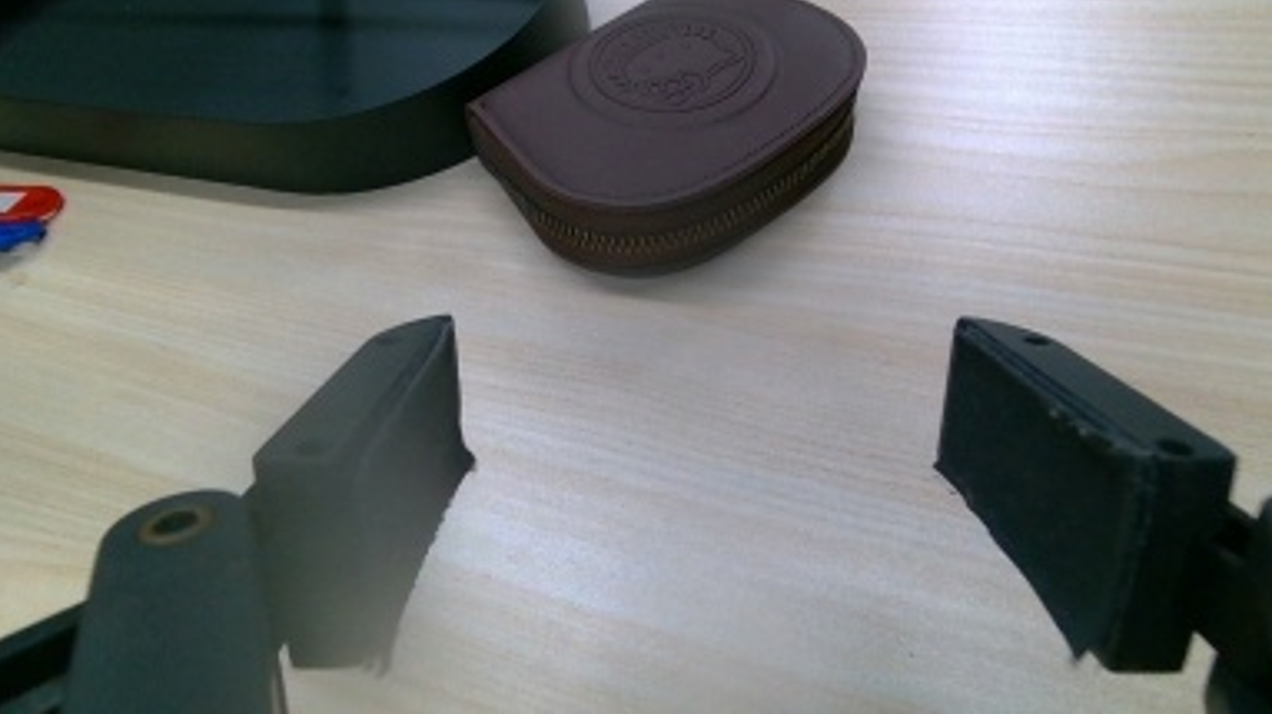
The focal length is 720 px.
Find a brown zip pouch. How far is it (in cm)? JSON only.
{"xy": [669, 131], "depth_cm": 18.9}
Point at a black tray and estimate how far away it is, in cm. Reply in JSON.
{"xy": [254, 51], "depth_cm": 29.0}
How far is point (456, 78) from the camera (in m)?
0.214
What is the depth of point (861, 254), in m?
0.192
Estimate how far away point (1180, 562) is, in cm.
6.8
